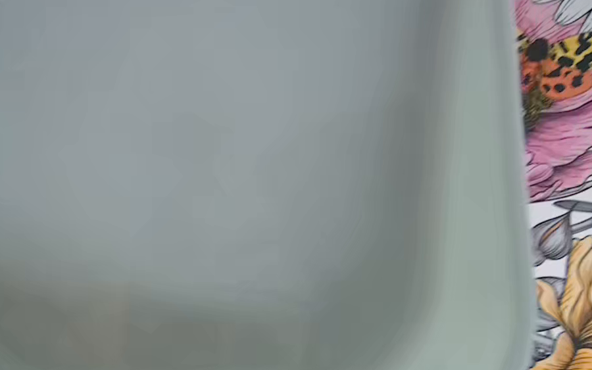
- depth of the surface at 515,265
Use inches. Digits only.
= 3.4
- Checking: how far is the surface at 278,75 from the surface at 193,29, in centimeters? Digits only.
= 2.1
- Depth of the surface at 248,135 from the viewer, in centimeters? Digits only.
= 9.5
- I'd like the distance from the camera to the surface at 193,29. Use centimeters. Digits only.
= 9.6
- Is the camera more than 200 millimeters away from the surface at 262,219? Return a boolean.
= False
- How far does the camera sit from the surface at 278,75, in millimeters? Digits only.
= 99
